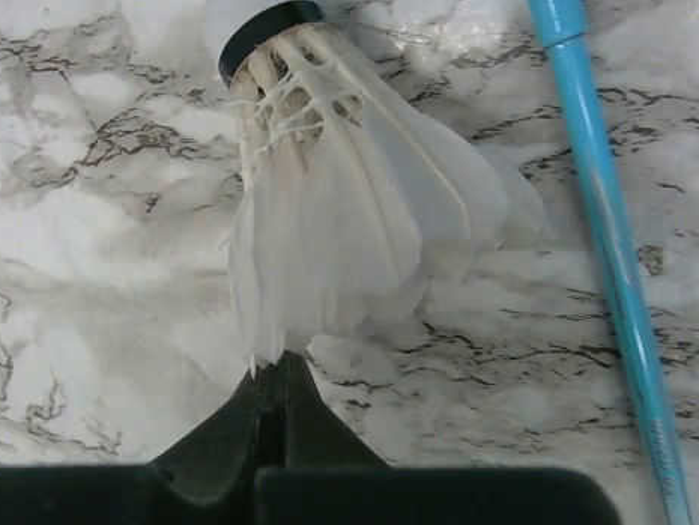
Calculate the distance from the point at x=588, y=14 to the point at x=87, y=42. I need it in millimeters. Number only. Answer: 130
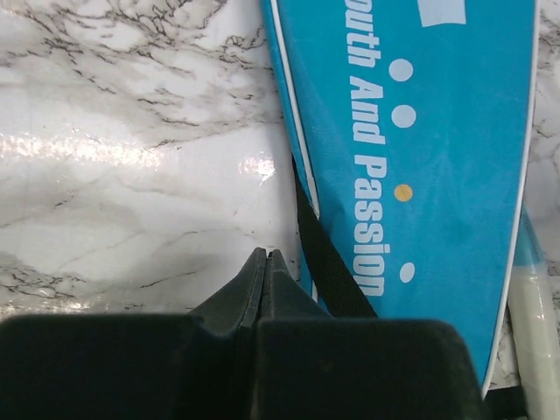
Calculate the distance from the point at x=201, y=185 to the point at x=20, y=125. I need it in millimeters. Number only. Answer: 80
